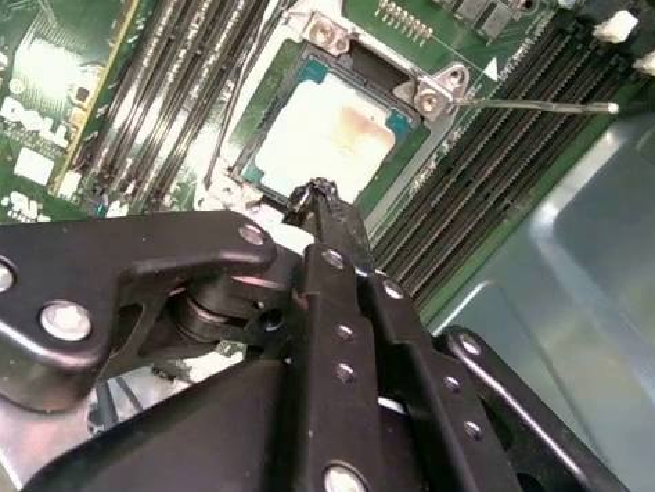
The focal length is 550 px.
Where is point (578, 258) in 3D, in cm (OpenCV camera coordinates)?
(9.3, 0.5, 21.1)

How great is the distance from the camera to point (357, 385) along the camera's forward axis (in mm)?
84

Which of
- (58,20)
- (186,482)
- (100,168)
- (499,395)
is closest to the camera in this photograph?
(186,482)

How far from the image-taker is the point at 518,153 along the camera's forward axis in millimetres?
224

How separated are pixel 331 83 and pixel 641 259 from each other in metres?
0.121

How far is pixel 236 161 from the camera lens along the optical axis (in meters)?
0.215

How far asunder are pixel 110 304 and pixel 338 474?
3.9cm

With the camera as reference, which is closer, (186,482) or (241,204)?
(186,482)

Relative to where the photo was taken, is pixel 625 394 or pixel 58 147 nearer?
pixel 625 394

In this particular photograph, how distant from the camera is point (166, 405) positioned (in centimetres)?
7.2

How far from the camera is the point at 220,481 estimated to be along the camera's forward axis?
6.4cm

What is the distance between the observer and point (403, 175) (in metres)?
0.226

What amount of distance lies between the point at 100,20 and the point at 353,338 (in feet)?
0.520

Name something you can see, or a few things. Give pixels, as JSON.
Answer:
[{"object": "thin wire lever", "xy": [536, 106]}]

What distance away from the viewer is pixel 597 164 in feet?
0.744

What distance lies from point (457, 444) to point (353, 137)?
146mm

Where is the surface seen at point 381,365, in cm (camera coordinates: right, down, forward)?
(1.1, 2.4, 11.1)

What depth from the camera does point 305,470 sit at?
0.205ft
